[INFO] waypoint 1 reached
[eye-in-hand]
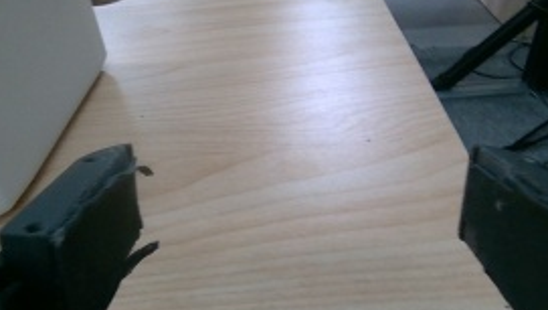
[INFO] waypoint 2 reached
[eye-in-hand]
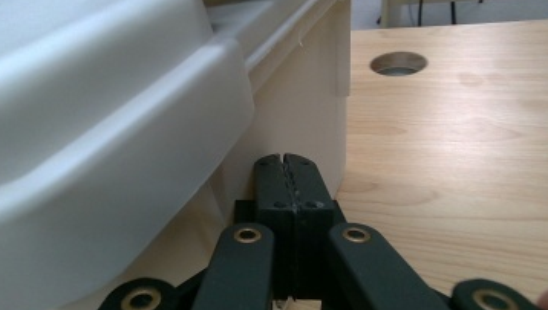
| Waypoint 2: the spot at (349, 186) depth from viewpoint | 20.7 cm. |
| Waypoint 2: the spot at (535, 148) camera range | 20.6 cm. |
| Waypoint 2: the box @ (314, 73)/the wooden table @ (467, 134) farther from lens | The wooden table. |
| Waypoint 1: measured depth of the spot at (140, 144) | 22.7 cm. |
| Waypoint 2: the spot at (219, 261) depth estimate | 6.2 cm. |
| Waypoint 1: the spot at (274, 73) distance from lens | 26.9 cm. |
